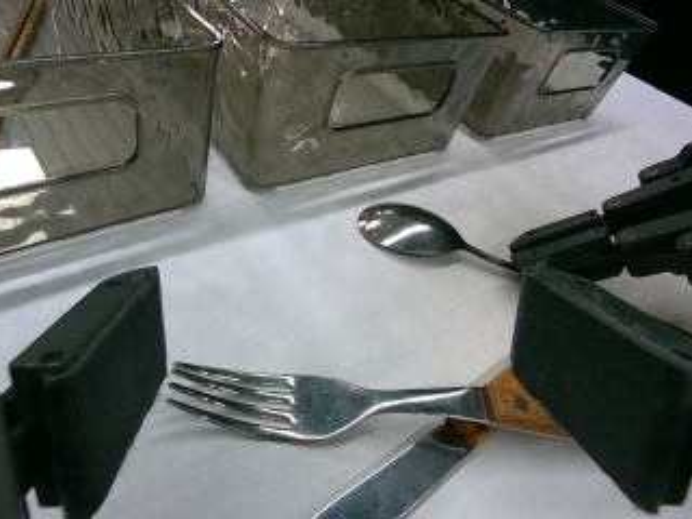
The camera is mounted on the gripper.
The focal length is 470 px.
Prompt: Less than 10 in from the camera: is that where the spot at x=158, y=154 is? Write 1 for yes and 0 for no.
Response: 1

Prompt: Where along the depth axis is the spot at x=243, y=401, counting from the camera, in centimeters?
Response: Approximately 15.5 cm.

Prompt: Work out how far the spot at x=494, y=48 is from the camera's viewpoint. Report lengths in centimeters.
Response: Approximately 26.3 cm.

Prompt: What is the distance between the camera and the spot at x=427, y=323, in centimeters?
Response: Approximately 20.5 cm.

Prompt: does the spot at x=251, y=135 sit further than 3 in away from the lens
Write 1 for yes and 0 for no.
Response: 1

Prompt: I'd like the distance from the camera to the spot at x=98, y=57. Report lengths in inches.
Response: Approximately 5.5 in.

